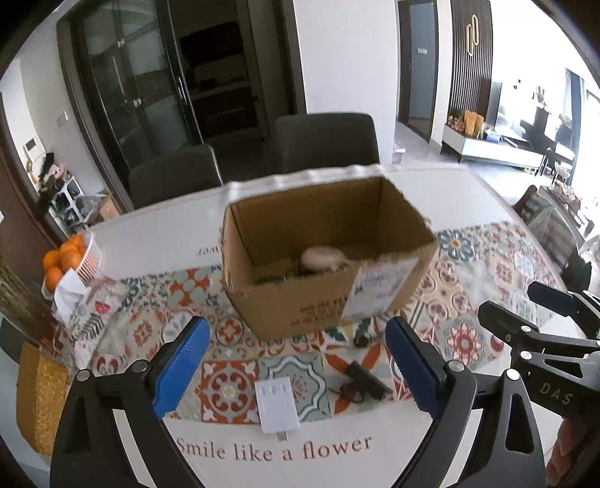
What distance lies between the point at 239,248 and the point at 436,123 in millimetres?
2982

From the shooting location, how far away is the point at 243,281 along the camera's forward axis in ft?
1.005

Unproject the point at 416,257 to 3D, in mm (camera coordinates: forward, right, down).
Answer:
(224, 128, 3)

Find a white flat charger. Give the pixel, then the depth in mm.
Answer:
[278,407], 251 mm

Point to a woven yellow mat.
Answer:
[37,398]

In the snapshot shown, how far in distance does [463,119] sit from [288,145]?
240.9cm

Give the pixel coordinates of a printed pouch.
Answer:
(90,312)

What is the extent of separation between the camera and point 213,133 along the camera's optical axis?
2902 mm

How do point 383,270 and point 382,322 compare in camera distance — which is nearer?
point 383,270

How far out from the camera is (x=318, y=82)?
1058mm

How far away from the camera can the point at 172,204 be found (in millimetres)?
621

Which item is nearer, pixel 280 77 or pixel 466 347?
pixel 466 347

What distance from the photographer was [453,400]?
0.048 m

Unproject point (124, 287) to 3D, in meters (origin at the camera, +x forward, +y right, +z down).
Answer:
(0.398, -0.379, 0.070)

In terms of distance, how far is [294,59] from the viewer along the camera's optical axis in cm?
94.0

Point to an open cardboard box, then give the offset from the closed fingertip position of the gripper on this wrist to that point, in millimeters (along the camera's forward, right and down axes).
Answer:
(281, 313), offset (125, -18, 31)

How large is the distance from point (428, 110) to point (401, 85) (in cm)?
57.2

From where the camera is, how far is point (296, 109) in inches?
47.25

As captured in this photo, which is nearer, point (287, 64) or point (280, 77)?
point (287, 64)

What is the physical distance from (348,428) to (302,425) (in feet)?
0.201

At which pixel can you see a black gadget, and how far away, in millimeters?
(366, 381), 251 millimeters

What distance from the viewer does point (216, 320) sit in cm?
36.2
